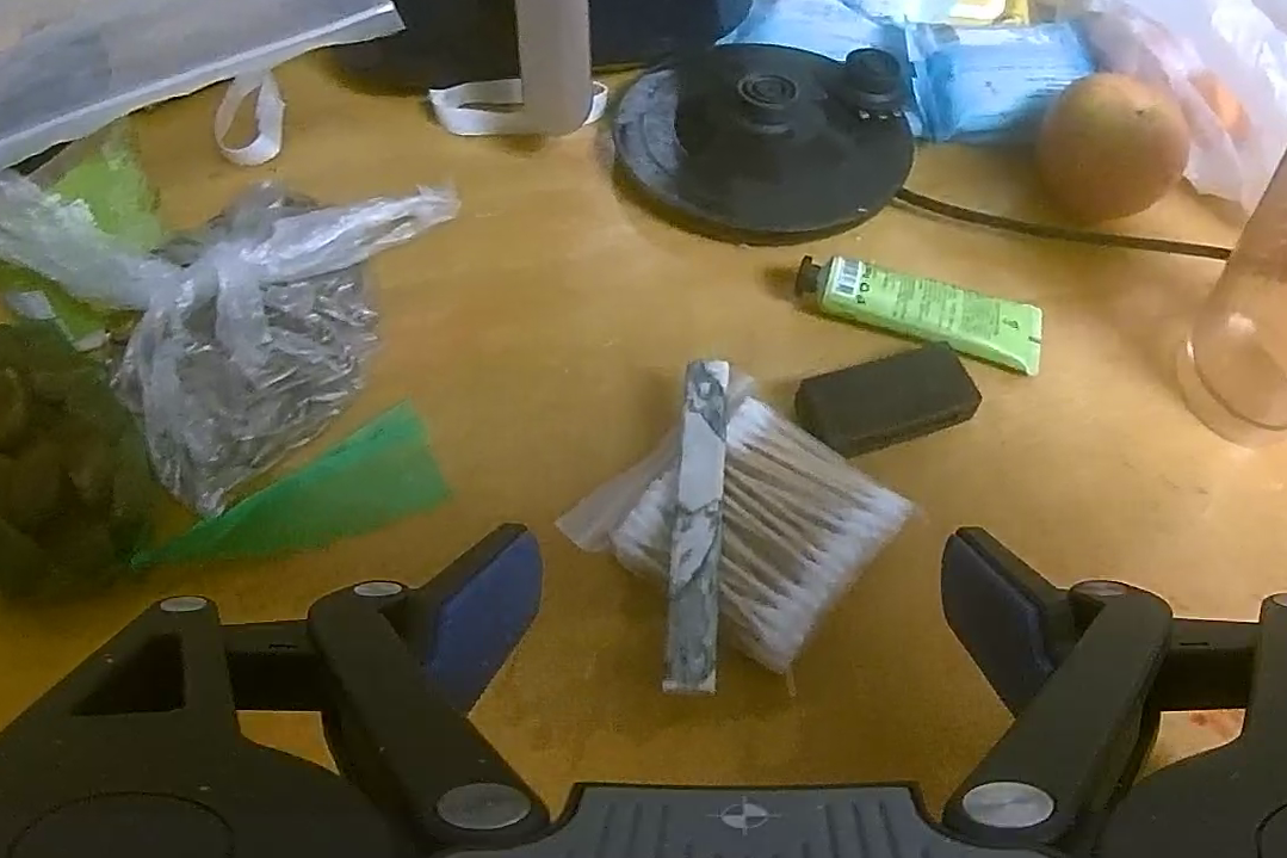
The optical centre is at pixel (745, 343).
If the camera's axes are x forward, y right, z down, what are the coordinates of the green tube relative to the camera, in centimeters?
(22.4, 7.3, -0.4)

